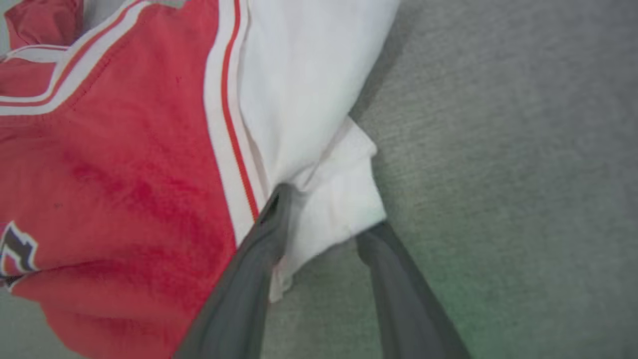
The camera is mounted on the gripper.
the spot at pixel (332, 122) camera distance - 9.8 cm
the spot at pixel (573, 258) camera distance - 7.1 cm
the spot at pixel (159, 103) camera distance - 12.8 cm
